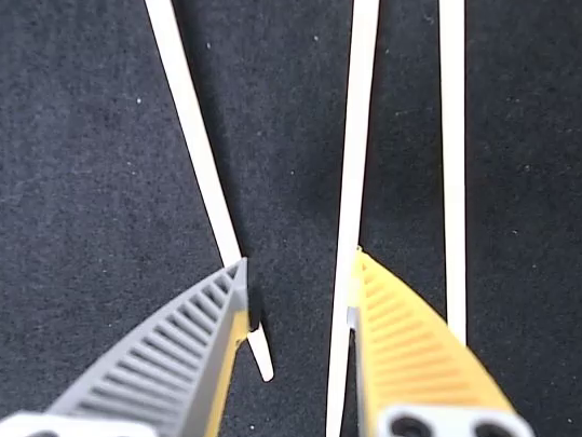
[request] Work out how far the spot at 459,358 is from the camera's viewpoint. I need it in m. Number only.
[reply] 0.091
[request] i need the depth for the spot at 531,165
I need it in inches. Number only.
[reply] 5.4
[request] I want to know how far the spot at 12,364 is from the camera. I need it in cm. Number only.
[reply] 16.5
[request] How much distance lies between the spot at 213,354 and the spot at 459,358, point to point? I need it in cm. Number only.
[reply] 4.7
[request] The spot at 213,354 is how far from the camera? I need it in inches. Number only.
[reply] 3.9
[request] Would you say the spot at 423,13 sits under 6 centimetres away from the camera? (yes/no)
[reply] no
